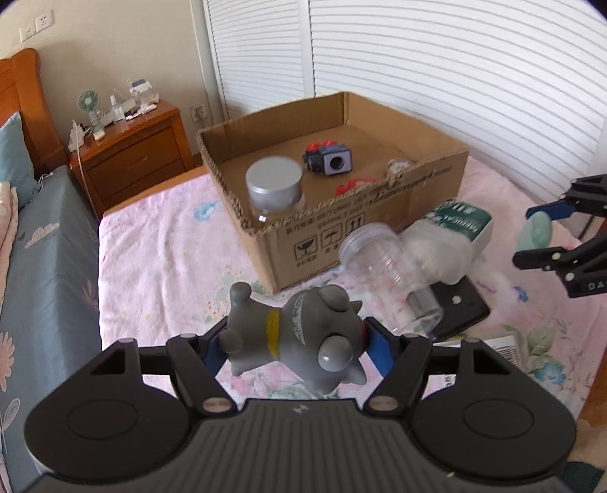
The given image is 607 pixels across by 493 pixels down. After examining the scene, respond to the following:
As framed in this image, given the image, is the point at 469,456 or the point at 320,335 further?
the point at 320,335

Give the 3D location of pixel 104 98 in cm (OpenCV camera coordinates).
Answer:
(-90.9, -72.3, 92.5)

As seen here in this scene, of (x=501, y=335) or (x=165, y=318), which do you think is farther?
(x=165, y=318)

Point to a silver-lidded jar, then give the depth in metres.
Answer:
(273, 186), 0.183 metres

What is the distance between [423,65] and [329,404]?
0.639m

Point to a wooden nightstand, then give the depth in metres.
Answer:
(133,151), 0.880 metres

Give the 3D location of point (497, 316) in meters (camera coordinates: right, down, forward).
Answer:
(0.179, 0.057, 0.207)

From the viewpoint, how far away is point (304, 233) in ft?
0.691

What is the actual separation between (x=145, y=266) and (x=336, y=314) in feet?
0.814

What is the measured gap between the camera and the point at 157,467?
3.6 cm

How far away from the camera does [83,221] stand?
0.723m

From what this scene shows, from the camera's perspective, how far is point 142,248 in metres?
0.303

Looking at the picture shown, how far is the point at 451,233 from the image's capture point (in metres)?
0.214

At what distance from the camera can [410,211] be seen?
0.265m

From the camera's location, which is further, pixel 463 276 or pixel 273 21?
pixel 273 21

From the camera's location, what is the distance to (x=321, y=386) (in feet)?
0.401

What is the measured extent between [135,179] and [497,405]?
1189mm

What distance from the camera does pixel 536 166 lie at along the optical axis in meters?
0.380

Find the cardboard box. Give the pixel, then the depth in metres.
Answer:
[372, 212], 0.236 metres

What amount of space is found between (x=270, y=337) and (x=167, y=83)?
1478mm

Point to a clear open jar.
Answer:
(387,273)
